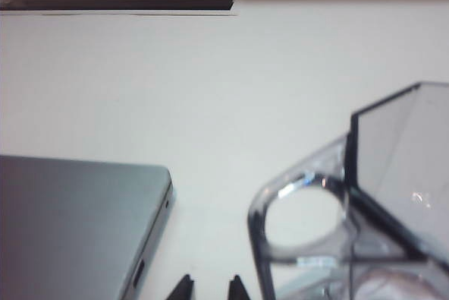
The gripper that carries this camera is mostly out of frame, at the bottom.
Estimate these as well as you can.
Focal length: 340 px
> Would lining up on the laptop near [83, 222] mean heading right?
Options: Yes | No
No
> Tell me the along-axis distance from the gripper's tips to the laptop near [83, 222].
Options: 14.7 cm | 7.9 cm
7.9 cm
